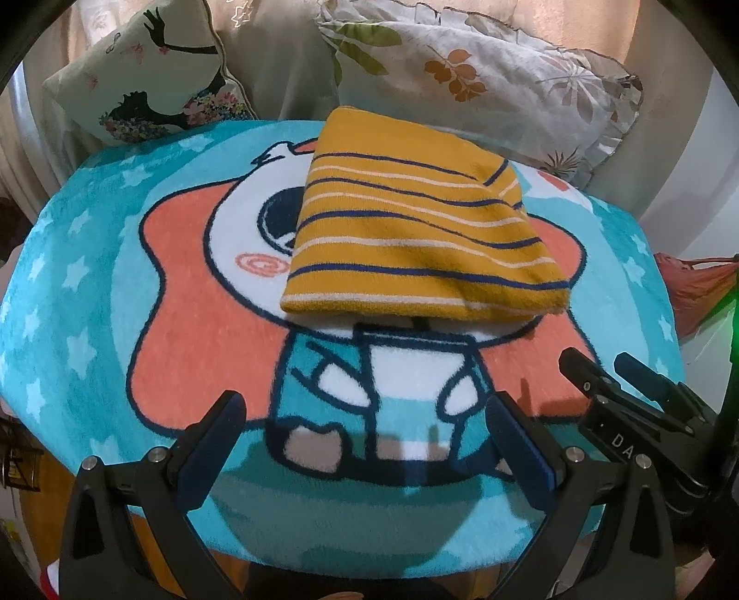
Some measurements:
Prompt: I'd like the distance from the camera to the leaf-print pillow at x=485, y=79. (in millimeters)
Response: 242 mm.

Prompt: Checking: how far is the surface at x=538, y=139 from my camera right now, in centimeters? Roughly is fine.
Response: 30 cm.

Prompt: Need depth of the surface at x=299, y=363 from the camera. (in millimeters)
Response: 191 mm.

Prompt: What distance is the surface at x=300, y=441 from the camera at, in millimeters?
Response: 167 mm.

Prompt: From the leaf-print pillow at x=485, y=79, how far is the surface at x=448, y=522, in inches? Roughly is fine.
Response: 18 in.

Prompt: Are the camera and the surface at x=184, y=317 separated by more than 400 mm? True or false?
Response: False.

